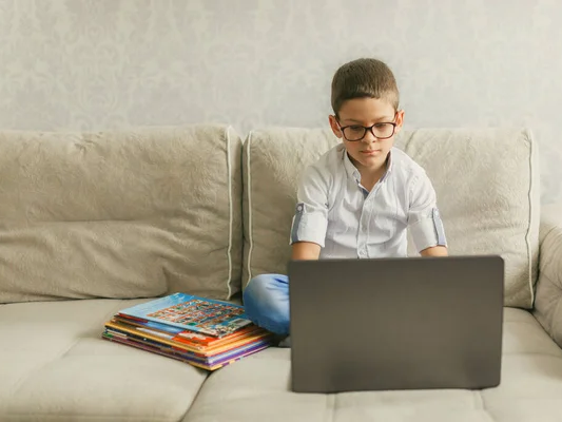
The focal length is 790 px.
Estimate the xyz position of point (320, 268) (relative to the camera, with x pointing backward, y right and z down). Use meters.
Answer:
(-1.41, 0.07, 0.10)

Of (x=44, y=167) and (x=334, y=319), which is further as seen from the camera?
(x=44, y=167)

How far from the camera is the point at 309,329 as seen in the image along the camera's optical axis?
1429 mm

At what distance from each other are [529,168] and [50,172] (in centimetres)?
128

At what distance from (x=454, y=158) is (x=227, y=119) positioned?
2.41 ft

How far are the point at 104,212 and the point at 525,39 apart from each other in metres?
1.30

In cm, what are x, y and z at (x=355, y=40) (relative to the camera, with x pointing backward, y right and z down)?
(-233, 22, -50)

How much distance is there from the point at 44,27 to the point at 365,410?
1.63 m

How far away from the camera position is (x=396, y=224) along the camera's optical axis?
1947 mm

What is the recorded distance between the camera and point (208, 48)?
7.82ft

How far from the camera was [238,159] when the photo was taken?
2.18 meters

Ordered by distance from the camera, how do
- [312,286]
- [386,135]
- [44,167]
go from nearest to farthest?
1. [312,286]
2. [386,135]
3. [44,167]

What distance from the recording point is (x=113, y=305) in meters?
2.10

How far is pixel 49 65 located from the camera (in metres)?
2.44

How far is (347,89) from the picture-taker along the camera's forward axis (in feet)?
6.00

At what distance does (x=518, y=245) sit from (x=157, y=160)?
974 mm

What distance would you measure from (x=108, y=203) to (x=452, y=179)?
0.92m

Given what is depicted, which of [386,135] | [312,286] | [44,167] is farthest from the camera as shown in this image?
[44,167]

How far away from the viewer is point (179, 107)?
2426 mm

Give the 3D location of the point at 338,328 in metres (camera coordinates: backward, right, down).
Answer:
(-1.43, 0.10, 0.21)

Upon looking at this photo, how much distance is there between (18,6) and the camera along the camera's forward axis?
2430 mm

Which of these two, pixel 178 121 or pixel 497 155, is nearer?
pixel 497 155

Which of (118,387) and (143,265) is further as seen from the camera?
(143,265)
